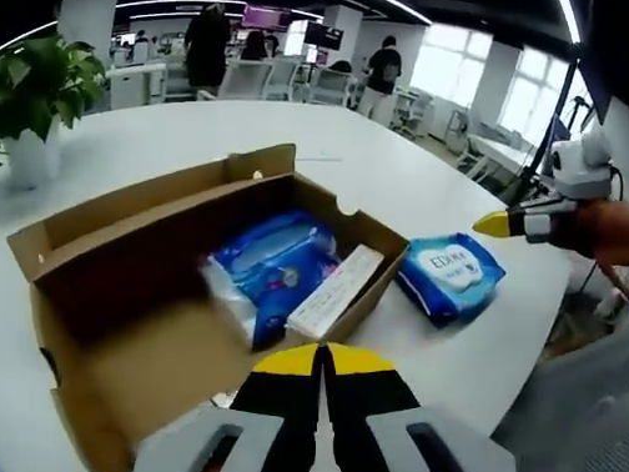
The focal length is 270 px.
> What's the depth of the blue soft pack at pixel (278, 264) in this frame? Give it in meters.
0.218m.
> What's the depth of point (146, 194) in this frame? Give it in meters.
0.304m.
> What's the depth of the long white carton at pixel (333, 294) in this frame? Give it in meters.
0.201m.
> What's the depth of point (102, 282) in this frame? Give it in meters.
0.166m.
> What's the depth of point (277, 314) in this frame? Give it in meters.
0.209m.
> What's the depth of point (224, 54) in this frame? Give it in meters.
2.072m.
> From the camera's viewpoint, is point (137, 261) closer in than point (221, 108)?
Yes.
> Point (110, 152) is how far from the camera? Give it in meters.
0.444m.
